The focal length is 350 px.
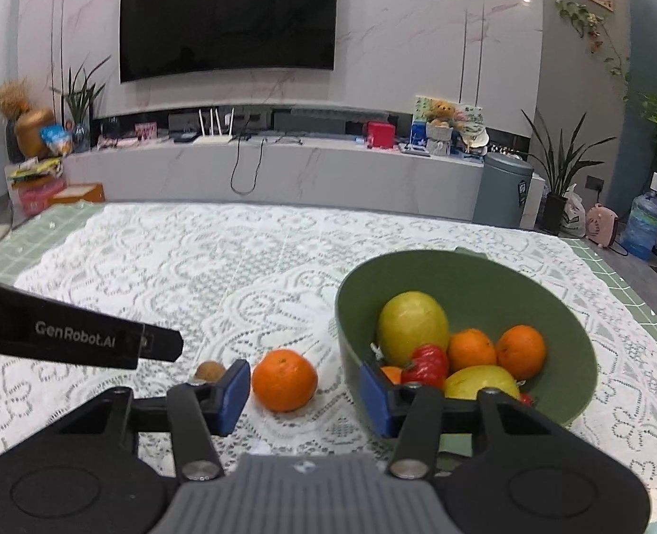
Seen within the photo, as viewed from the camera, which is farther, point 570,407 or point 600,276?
point 600,276

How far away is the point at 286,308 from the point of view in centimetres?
35.5

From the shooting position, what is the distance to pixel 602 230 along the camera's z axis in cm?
170.1

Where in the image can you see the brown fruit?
[210,371]

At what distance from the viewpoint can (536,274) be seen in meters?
0.459

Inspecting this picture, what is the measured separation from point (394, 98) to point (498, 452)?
6.403 feet

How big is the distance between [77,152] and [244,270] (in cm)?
204.6

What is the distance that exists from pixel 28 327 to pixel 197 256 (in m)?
0.372

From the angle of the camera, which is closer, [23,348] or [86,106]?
[23,348]

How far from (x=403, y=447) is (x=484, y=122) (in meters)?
2.093

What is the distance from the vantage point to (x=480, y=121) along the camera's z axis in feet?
5.635

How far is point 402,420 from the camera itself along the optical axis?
0.089 metres

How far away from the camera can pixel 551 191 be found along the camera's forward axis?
1.759m

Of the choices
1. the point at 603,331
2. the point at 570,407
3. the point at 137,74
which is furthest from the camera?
the point at 137,74

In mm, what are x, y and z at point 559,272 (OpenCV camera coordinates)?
(361, 5, 469)

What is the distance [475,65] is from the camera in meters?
1.608

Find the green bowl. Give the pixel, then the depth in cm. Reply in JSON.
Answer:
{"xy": [548, 296], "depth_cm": 25.9}

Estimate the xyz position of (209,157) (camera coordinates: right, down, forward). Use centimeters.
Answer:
(-59.0, -56.0, 166.6)

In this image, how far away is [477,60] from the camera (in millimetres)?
1591
